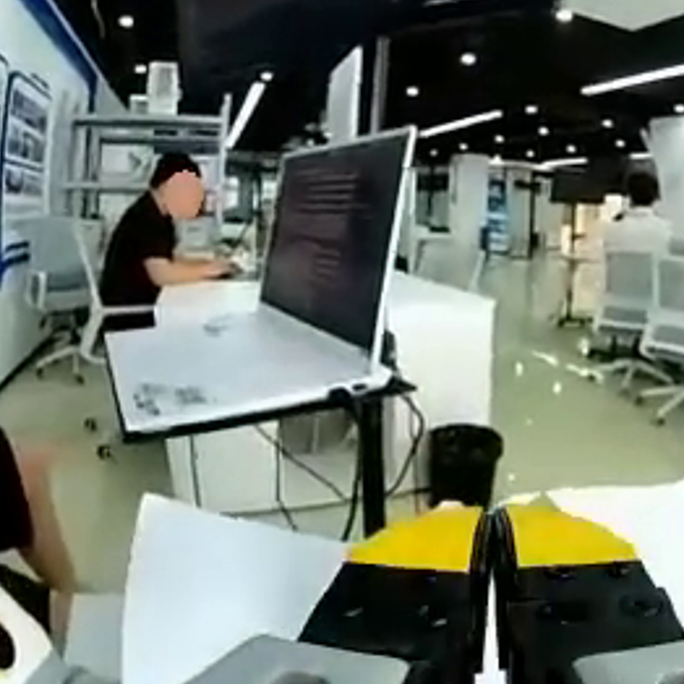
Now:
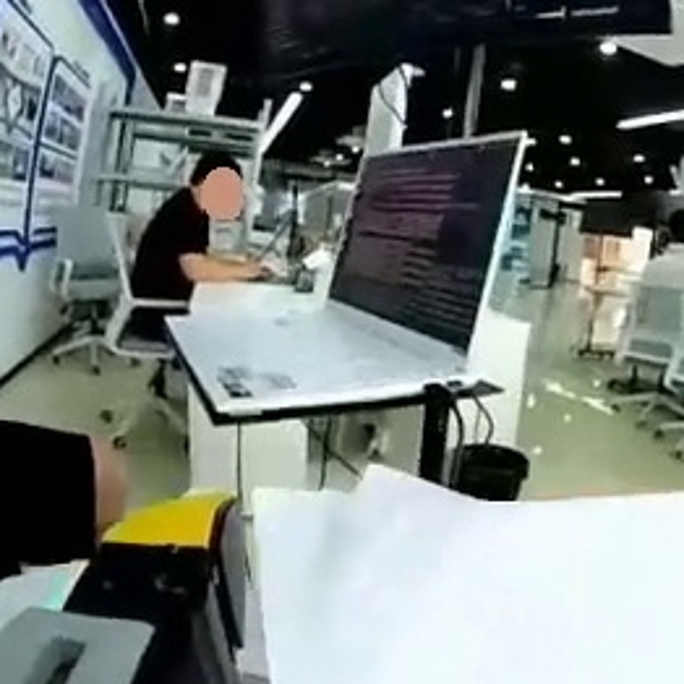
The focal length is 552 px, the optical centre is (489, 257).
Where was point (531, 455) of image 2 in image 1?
[508, 431]
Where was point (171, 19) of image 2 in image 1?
[125, 22]
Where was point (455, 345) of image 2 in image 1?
[361, 347]
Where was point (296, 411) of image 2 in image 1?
[204, 424]
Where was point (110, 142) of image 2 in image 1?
[76, 150]
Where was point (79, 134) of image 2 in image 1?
[43, 146]
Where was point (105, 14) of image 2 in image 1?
[60, 22]
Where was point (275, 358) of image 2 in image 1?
[195, 370]
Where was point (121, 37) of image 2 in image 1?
[78, 44]
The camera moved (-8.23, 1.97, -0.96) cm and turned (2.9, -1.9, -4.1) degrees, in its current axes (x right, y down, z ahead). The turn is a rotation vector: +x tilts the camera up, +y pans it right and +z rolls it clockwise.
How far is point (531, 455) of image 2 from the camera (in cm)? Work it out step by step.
In image 1: (508, 431)
Lens distortion: too large to triangulate
Estimated depth: about 281.2 cm
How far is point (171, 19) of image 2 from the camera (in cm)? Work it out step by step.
In image 1: (125, 22)
Lens distortion: too large to triangulate
Estimated depth: about 390.0 cm
